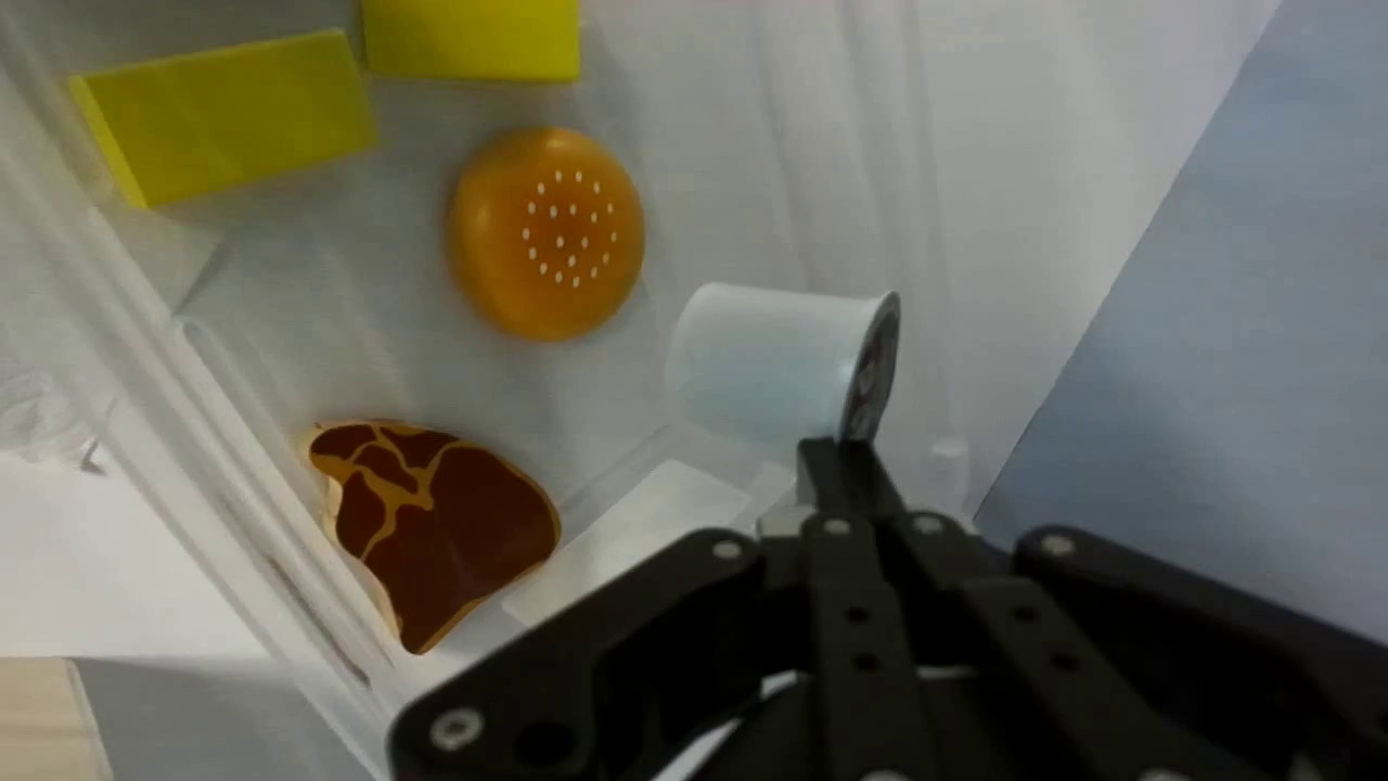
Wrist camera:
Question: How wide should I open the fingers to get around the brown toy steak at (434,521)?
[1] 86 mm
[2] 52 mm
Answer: 2

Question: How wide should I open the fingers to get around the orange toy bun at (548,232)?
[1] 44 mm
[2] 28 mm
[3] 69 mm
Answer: 3

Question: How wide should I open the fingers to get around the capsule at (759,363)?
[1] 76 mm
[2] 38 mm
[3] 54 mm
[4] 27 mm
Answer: 3

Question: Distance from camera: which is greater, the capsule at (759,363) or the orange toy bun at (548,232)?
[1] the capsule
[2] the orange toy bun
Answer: 2

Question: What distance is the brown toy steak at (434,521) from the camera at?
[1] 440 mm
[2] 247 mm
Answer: 2

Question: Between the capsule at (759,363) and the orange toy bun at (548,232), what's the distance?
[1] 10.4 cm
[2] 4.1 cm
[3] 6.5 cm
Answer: 1

